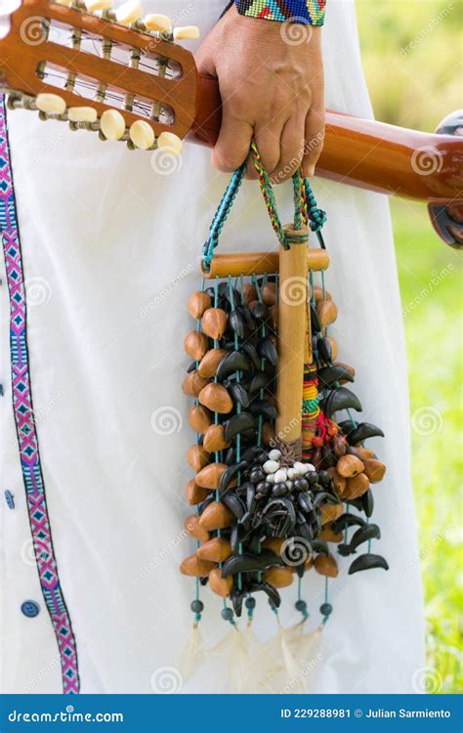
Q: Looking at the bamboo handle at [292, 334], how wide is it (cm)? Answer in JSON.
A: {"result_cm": 2.1}
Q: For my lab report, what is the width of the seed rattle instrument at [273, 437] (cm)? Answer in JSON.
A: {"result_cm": 14.7}
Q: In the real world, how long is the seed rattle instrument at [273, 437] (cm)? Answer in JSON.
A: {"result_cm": 42.6}
